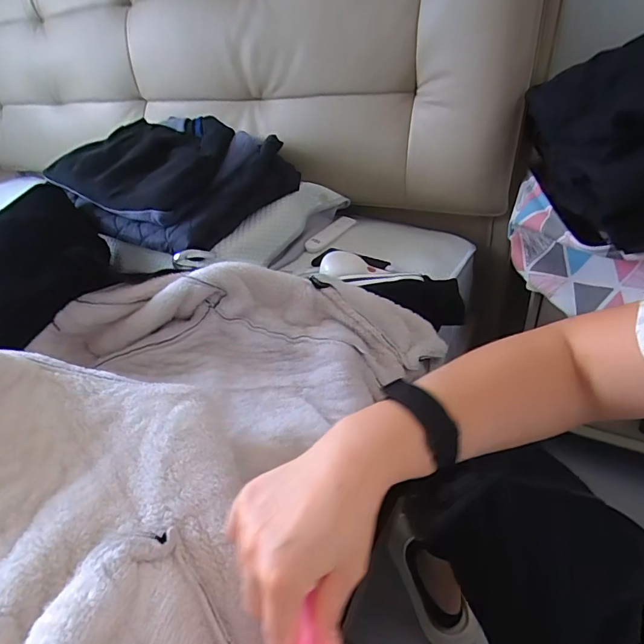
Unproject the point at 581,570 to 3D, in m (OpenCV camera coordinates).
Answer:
(0.250, 0.240, 0.415)

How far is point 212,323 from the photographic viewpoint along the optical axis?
0.589 meters

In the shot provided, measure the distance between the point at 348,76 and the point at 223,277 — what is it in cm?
49.1

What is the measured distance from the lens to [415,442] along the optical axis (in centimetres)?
28.4

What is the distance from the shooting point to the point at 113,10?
4.000 ft

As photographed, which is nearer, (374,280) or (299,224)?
(374,280)

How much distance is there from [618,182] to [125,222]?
2.672 feet

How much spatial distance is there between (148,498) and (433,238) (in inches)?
30.52

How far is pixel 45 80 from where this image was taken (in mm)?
1381

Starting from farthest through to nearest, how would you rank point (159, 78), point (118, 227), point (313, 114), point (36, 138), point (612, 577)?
point (36, 138) > point (159, 78) > point (313, 114) > point (118, 227) > point (612, 577)

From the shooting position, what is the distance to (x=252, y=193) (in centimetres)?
85.3

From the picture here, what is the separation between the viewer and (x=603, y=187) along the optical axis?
55.7 centimetres

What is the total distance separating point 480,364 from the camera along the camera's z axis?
0.339 meters

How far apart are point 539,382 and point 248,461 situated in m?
0.297

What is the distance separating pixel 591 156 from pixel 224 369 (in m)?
0.568

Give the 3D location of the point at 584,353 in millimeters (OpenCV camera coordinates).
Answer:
(195, 24, 320)

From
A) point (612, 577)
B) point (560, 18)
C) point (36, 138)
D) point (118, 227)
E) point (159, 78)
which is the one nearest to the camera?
point (612, 577)

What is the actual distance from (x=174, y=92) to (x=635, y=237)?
1112mm

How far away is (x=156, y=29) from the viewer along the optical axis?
103.0cm

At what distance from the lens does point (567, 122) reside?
616 millimetres

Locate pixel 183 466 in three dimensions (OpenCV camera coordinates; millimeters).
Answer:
(-121, 126, 376)

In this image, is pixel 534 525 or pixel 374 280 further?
pixel 374 280

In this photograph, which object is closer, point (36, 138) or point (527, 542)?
point (527, 542)
